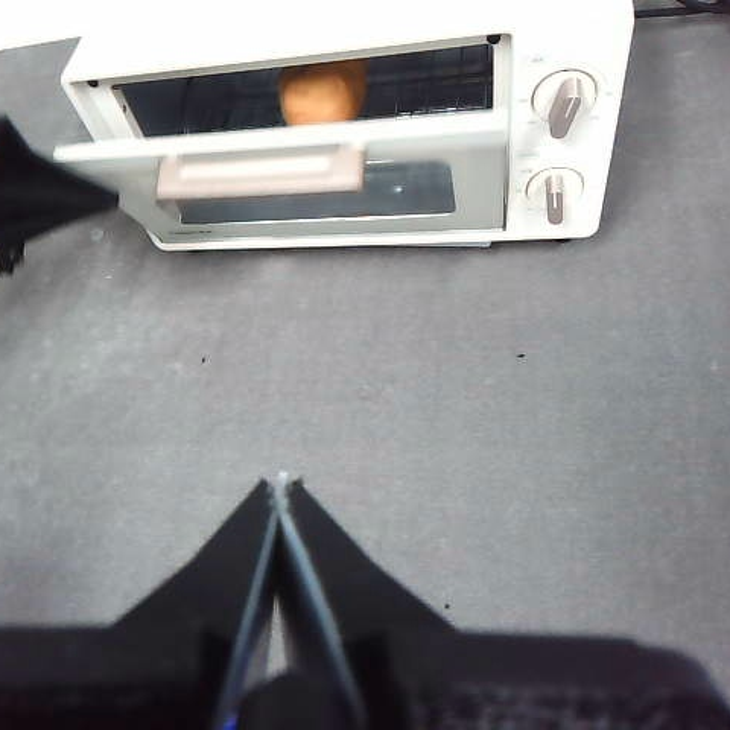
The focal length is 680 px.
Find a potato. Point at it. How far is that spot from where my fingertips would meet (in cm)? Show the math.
Where the fingertips would meet: pixel (283, 495), depth ≈ 13.4 cm
Potato: pixel (321, 92), depth ≈ 47.1 cm
Forward = object depth - fingertip depth = 47.1 - 13.4 = 33.7 cm
Right of the fingertips ≈ 2.5 cm
Down from the fingertips ≈ -21.1 cm
Distance = √(forward² + right² + down²) = √(33.7² + 2.5² + (-21.1)²) = 39.8 cm
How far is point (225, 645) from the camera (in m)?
0.071
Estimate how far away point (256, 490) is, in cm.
13.0
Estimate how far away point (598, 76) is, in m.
0.404
